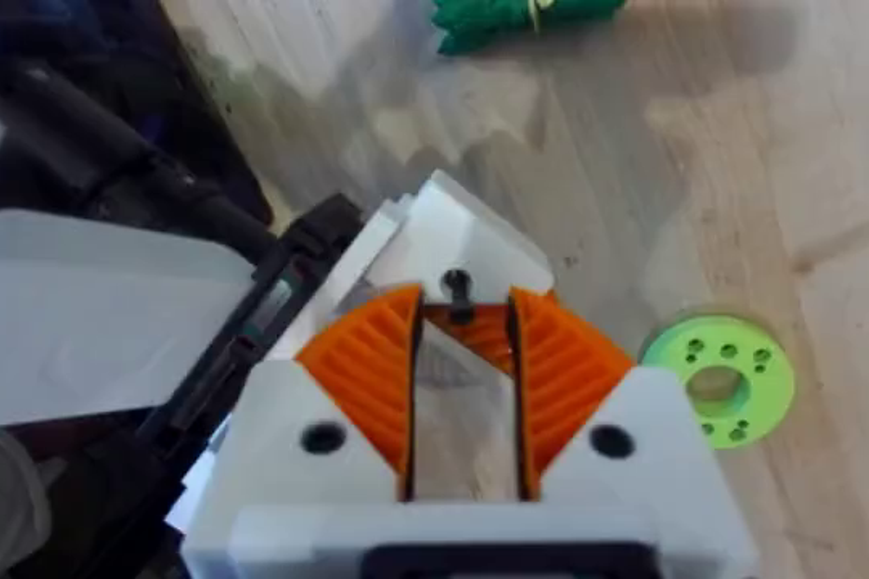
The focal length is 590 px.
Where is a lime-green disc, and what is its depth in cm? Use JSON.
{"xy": [713, 344], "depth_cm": 35.9}
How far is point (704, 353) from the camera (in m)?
0.36
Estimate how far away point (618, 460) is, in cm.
11.3
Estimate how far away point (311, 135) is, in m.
0.38
